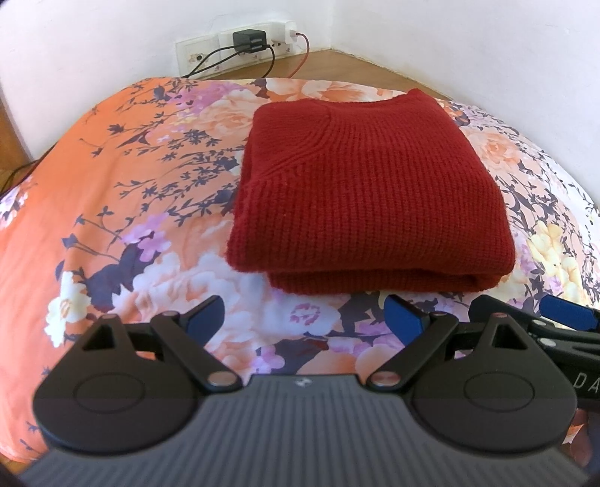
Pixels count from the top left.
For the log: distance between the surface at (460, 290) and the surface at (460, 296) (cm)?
0.8
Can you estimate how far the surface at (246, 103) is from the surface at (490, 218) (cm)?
37.0
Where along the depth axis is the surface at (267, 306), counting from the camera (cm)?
20.5
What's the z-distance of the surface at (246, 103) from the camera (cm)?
39.4
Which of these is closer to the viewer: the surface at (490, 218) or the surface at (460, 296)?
surface at (490, 218)
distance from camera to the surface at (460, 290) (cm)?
20.9
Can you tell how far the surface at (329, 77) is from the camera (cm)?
50.6
